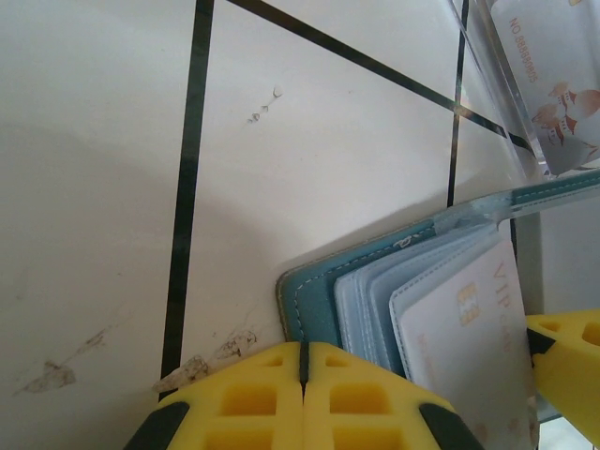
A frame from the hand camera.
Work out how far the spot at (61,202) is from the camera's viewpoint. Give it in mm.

Approximately 64mm.

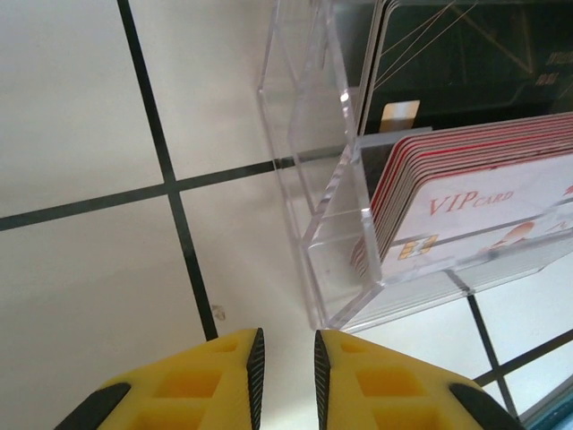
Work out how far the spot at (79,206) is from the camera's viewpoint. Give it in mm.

Approximately 111mm.

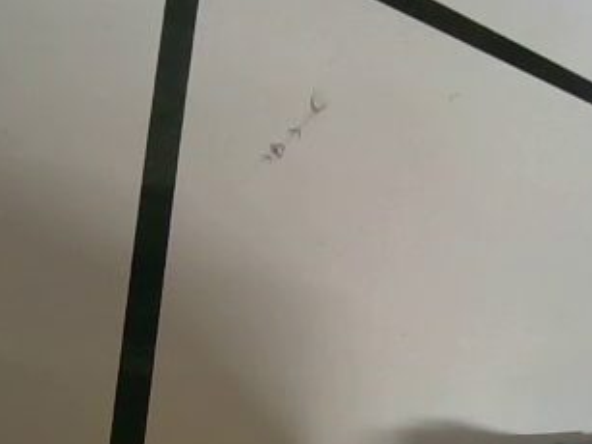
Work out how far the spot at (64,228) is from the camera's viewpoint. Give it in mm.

Approximately 77mm.

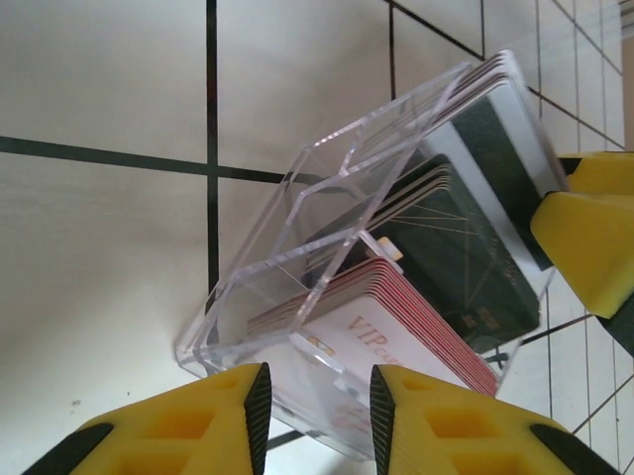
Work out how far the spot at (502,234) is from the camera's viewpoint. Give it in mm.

Approximately 138mm.

